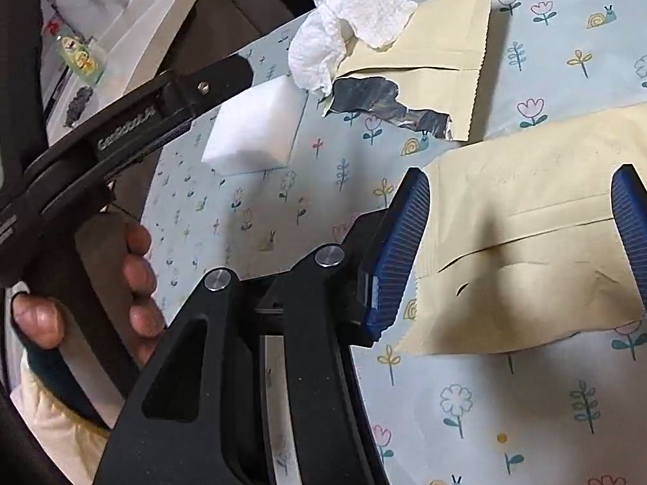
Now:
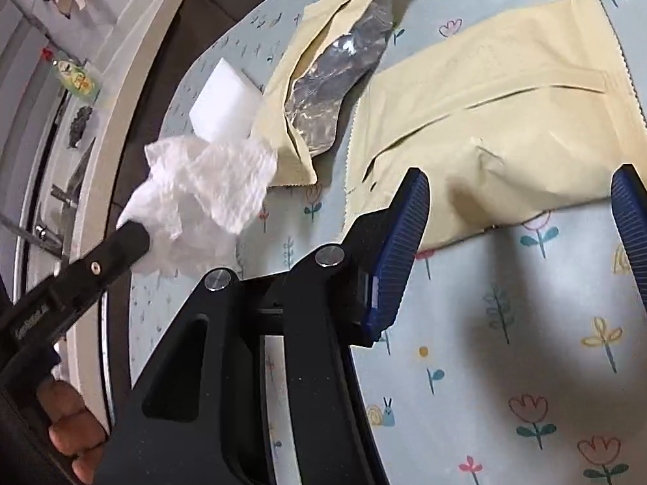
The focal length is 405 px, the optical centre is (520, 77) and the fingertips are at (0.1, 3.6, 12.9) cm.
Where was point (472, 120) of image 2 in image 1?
[584, 239]
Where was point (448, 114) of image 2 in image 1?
[556, 229]
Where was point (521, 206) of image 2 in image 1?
[618, 317]
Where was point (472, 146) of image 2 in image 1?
[588, 270]
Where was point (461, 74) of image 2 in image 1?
[565, 179]
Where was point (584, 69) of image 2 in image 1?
out of view
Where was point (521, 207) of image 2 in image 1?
[618, 318]
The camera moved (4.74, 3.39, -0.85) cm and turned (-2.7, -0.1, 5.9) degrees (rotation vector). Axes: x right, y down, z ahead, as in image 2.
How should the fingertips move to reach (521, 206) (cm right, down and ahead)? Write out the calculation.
Same point in image 1: (618, 317)
Lens distortion: too large to triangulate
Depth ≈ 14.5 cm
Right of the camera ≈ 0.0 cm
Down from the camera ≈ 4.8 cm
Offset = (right, down, depth) - fingertips = (0.0, 4.8, 14.5) - (0.1, 3.6, 12.9) = (-0.1, 1.2, 1.6) cm
Between the fingers? maybe
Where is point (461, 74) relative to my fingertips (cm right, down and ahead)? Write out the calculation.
Same point in image 1: (565, 179)
Lens distortion: small
Corrected for the turn = (565, 179) rotated by (2.7, 0.1, -5.9) degrees = (574, 154)
Parallax in x = 574 - 461 = 113 px
Pixels from centre = 574 - 520 = 54 px
Depth = (focal length × move right - pixels from centre × move ahead) / parallax = (405 × 4.74 - 54 × (-0.85)) / 113 = (1919.7 - (-45.9)) / 113 = 1965.6 / 113 = 17.4 cm
Right of the camera = (x - centre x) × depth / focal length = (461 - 520) × 17.4 / 405 = -2.5 cm
Down from the camera = (y - centre y) × depth / focal length = (74 - 77) × 17.4 / 405 = -0.1 cm
Offset = (right, down, depth) - fingertips = (-2.5, -0.1, 17.4) - (0.1, 3.6, 12.9) = (-2.6, -3.7, 4.5) cm
Between the fingers? no
